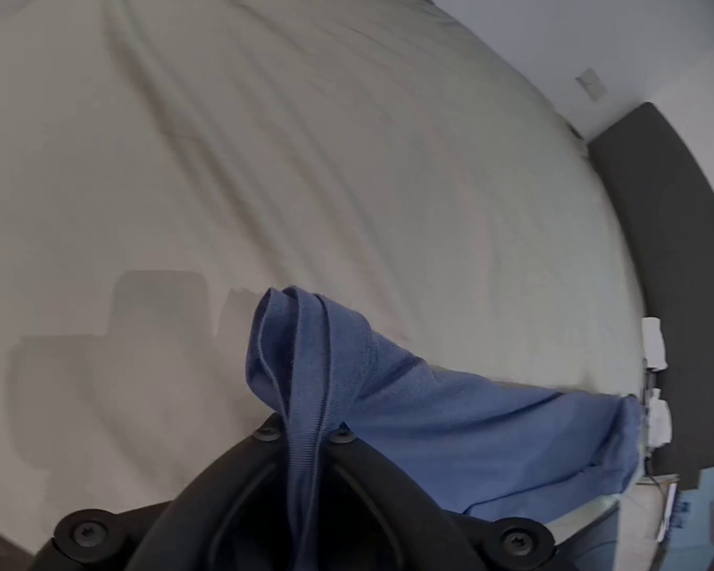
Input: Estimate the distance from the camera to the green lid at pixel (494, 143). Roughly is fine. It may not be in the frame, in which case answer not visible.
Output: not visible
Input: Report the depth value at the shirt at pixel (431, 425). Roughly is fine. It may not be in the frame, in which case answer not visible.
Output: about 0.18 m
